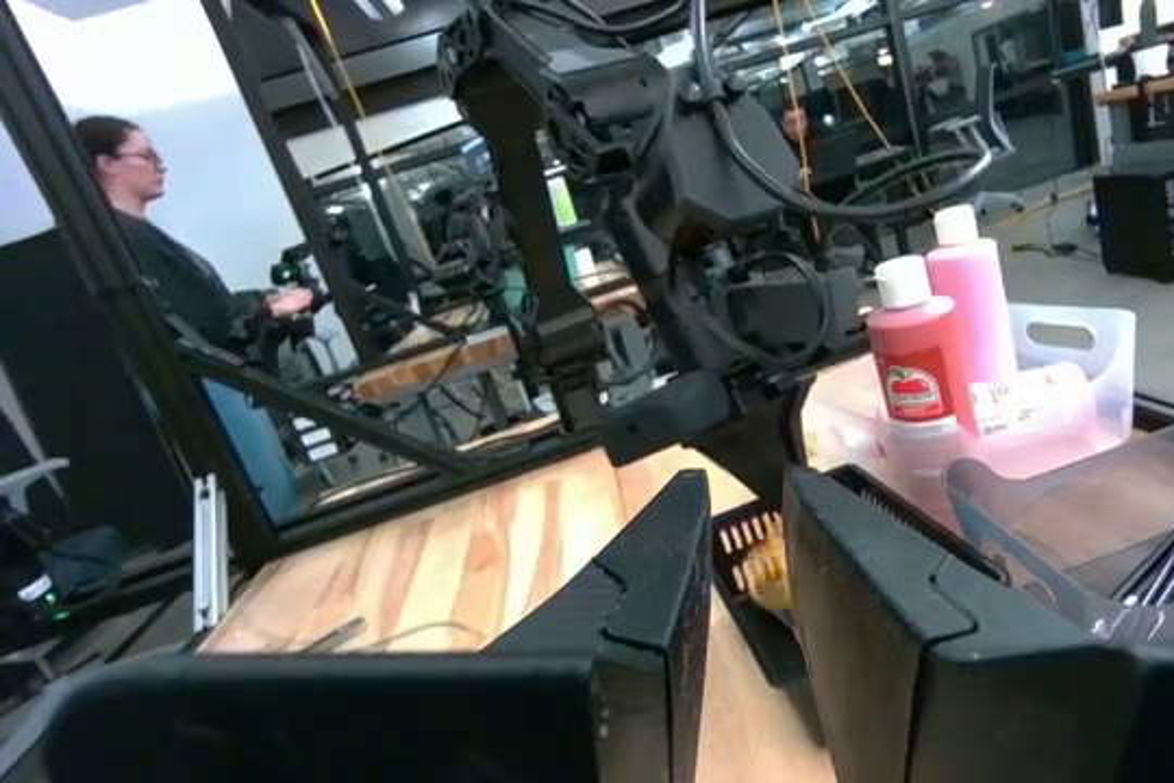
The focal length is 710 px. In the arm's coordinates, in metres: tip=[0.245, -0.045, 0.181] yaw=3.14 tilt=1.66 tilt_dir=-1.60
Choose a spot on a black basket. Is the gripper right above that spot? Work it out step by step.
Black basket: at (746, 523)
Going straight down, the gripper lands: below the picture
Error right in the picture ≈ -0.023 m
Error up in the picture ≈ 0.286 m
Picture right, in the arm's axes = (cos(yaw), sin(yaw)) = (cos(3.14), sin(3.14)) = (-1.000, 0.002)
Picture up, in the arm's axes = (-sin(yaw), cos(yaw)) = (-0.002, -1.000)
Move = error right × picture right + error up × picture up = -0.023 × (-1.000, 0.002) + 0.286 × (-0.002, -1.000) = (0.022, -0.286) m
Target = tip + move = (0.245, -0.045) + (0.022, -0.286) = (0.267, -0.331) m
Distance to move = √(0.022² + (-0.286)²) = 0.287 m
Lined up (within 0.02 m)? 0.287 ≥ 0.02, so no
